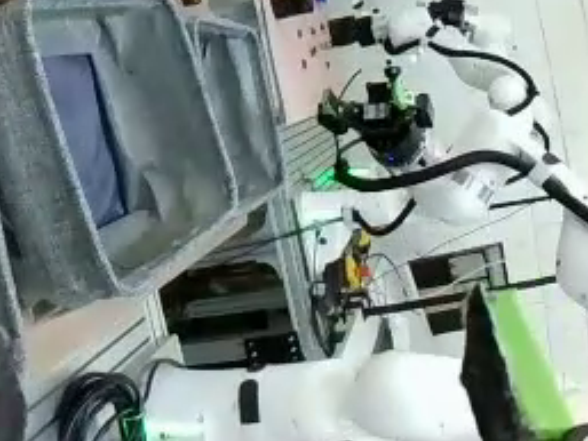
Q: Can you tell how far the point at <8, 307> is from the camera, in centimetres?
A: 45.3 cm
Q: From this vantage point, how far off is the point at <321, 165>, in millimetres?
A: 2497 mm
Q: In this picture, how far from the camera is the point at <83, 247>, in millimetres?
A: 523 mm
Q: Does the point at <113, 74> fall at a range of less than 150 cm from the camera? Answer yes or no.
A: yes
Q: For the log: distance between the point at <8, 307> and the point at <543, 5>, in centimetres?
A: 305.6 cm
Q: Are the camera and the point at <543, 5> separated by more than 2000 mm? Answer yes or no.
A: yes
